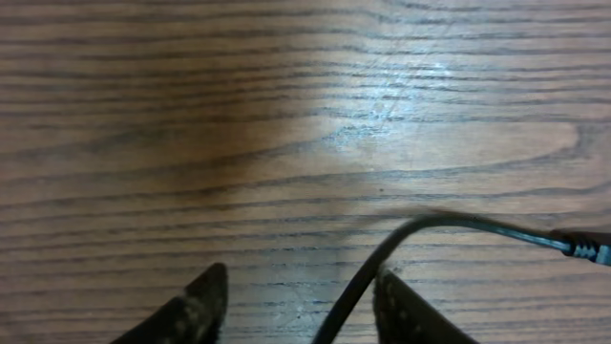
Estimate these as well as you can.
* **the spot at pixel (210, 254) camera range (inches):** 4.7
* **viewer distance to the spot at pixel (477, 316) (inches):** 5.1
* **Euclidean the spot at pixel (477, 316)–the spot at pixel (582, 242) (inches):** 2.0
